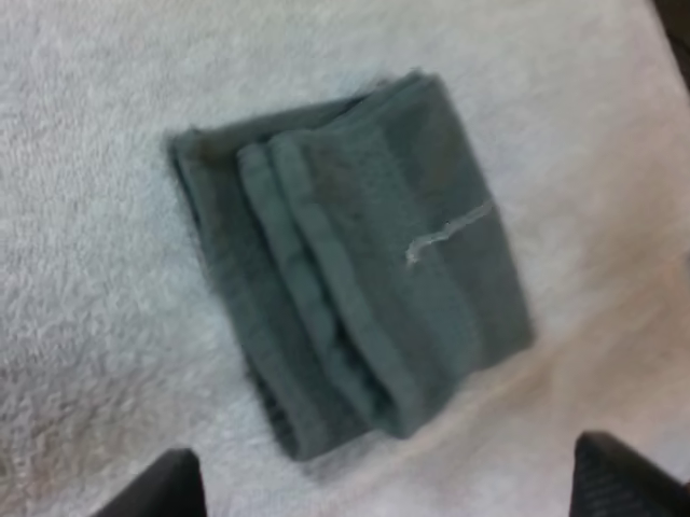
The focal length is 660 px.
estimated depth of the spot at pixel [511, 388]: 0.346m
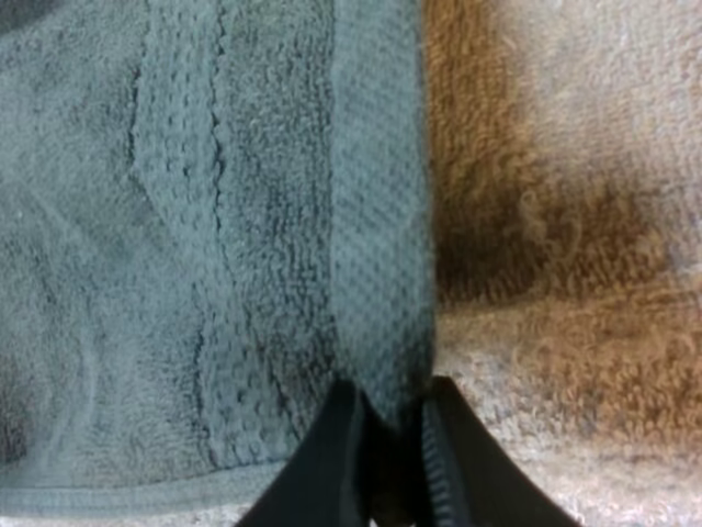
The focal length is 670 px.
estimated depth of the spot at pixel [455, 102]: 0.132m
